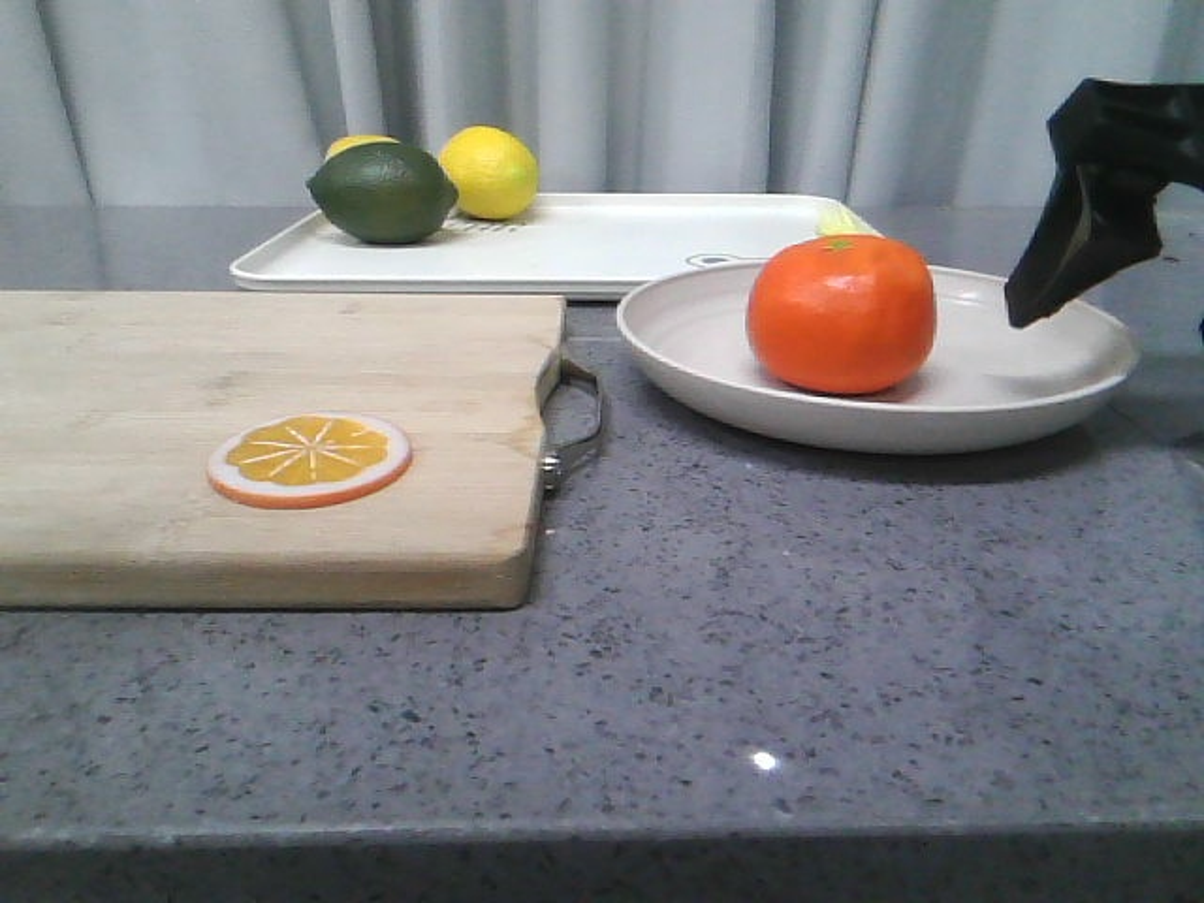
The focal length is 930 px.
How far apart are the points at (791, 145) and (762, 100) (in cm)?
5.3
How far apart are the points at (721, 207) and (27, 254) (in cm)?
56.5
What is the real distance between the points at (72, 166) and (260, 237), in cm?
15.2
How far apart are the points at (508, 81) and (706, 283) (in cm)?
46.4
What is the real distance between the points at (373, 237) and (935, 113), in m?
0.480
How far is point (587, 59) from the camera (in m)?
0.720
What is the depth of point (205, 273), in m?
0.785
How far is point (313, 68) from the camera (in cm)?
78.3
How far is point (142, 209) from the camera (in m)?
0.761
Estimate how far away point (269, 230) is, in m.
0.759
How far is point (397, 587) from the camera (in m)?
0.232
